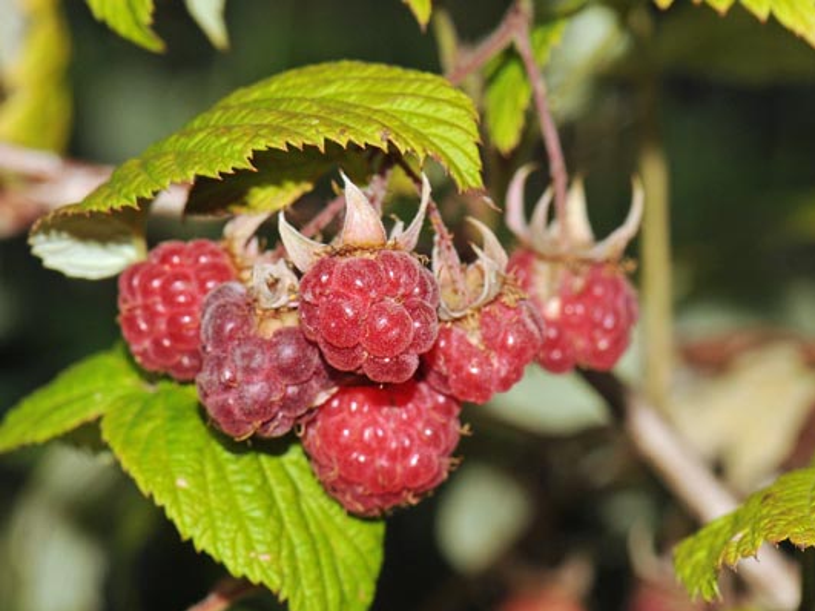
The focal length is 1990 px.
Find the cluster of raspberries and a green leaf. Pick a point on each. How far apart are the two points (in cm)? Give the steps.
Cluster of raspberries: at (376, 336), depth ≈ 19.1 cm
Green leaf: at (306, 123), depth ≈ 19.6 cm
Difference across the image ≈ 2.2 cm
Depth difference = 19.6 − 19.1 = 0.5 cm
Straight-line distance = √(difference across the image² + depth difference²) = √(2.2² + 0.5²) = 2.3 cm
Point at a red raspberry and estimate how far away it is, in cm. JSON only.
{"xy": [382, 444], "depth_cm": 20.1}
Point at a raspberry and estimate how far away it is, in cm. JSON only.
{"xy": [366, 292], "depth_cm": 19.1}
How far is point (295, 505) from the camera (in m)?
0.21
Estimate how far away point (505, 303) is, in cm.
20.4
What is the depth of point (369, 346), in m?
0.19
